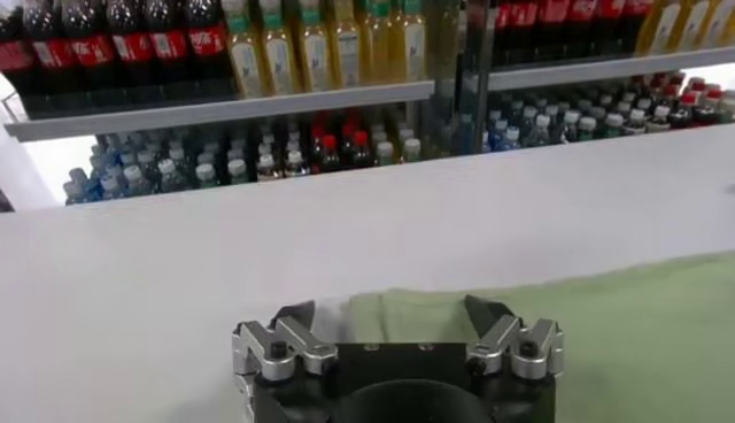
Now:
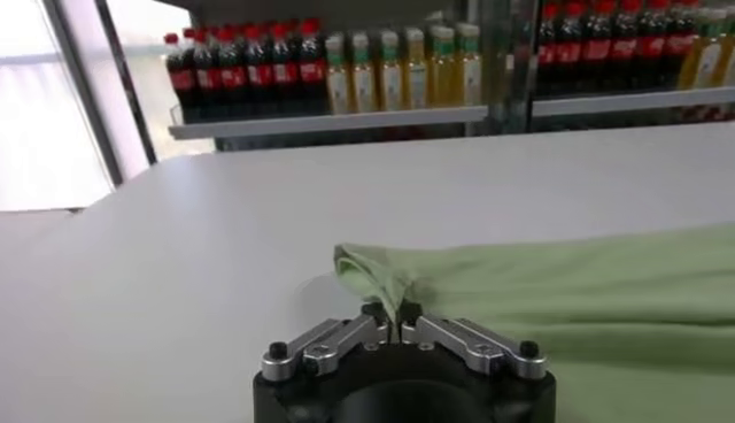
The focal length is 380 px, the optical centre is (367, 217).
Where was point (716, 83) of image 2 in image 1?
[671, 48]
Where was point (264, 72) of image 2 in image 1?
[138, 45]
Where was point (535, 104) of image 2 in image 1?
[491, 76]
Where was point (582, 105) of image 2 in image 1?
[539, 76]
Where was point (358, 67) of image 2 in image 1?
[270, 35]
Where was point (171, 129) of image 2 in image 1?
[11, 127]
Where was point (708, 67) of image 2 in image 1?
[665, 29]
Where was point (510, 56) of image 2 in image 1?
[462, 20]
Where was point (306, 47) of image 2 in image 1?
[193, 8]
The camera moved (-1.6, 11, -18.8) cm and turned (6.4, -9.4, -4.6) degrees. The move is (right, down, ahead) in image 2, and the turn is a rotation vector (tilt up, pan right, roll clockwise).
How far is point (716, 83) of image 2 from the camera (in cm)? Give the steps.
Match in image 1: (671, 48)
Lens distortion: small
Without the rotation = (671, 48) rotated by (-6.4, 9.4, 4.6) degrees = (786, 104)
Shift in x = 786 - 716 = 70 px
Pixels from centre = 786 - 367 = 419 px
Depth = (focal length × move right - pixels from centre × move ahead) / shift = (380 × (-1.6) - 419 × (-18.8)) / 70 = (-608 - (-7877.2)) / 70 = 7269.2 / 70 = 103.8 cm
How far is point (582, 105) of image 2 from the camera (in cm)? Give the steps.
Match in image 1: (539, 76)
Lens distortion: small
Without the rotation = (539, 76) rotated by (-6.4, 9.4, 4.6) degrees = (623, 129)
Shift in x = 623 - 582 = 41 px
Pixels from centre = 623 - 367 = 256 px
Depth = (focal length × move right - pixels from centre × move ahead) / shift = (380 × (-1.6) - 256 × (-18.8)) / 41 = (-608 - (-4812.8)) / 41 = 4204.8 / 41 = 102.6 cm
